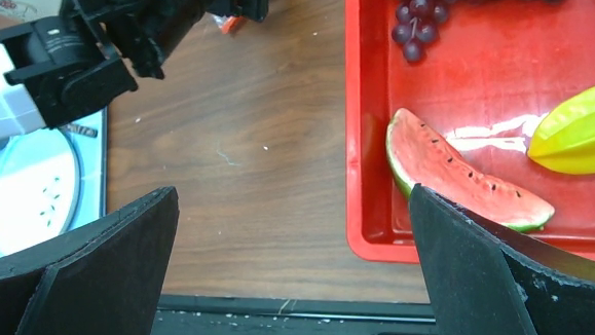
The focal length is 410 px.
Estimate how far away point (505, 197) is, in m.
0.321
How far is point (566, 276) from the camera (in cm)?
6.7
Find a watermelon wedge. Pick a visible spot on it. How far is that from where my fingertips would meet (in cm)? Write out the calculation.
Where the fingertips would meet: pixel (292, 195), depth ≈ 14.9 cm
Watermelon wedge: pixel (423, 158), depth ≈ 34.6 cm
Ahead = object depth - fingertip depth = 34.6 - 14.9 = 19.7 cm
Right of the fingertips ≈ 11.1 cm
Down from the fingertips ≈ -0.8 cm
Total distance = √(ahead² + right² + down²) = √(19.7² + 11.1² + (-0.8)²) = 22.6 cm
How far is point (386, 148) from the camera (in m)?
0.355
